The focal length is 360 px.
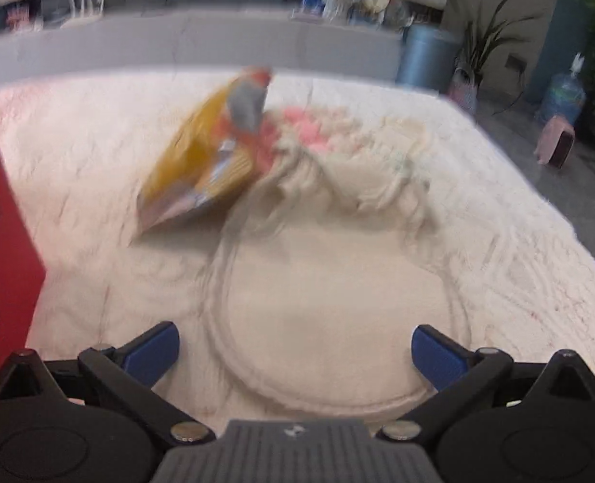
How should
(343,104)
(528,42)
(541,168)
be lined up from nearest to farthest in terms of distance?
1. (343,104)
2. (541,168)
3. (528,42)

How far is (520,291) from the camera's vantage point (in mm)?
210

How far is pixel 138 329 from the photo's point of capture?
15.7cm

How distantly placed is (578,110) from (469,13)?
932 millimetres

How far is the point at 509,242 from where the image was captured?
246 mm

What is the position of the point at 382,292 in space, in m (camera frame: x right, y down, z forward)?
(0.045, 0.027, 0.185)

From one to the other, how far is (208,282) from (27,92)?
41.1 centimetres

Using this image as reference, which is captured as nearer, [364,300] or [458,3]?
[364,300]

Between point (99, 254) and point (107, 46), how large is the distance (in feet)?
4.94

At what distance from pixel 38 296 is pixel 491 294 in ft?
0.88

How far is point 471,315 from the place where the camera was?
0.618ft

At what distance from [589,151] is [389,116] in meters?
2.36

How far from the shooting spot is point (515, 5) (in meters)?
1.41

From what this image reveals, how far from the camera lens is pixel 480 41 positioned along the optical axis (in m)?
1.42

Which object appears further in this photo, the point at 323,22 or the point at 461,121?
the point at 323,22

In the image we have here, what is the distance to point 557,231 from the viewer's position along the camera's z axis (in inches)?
10.57

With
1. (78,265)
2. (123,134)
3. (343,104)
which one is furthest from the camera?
(343,104)

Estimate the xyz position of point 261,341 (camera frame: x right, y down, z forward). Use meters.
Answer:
(-0.017, 0.046, 0.160)

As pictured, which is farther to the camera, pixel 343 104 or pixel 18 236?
pixel 343 104

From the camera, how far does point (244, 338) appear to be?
6.32 inches

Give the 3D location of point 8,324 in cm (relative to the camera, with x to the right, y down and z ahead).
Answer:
(-13.1, 3.8, 12.1)

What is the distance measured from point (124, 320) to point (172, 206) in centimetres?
6.4

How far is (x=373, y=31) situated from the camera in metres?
1.34
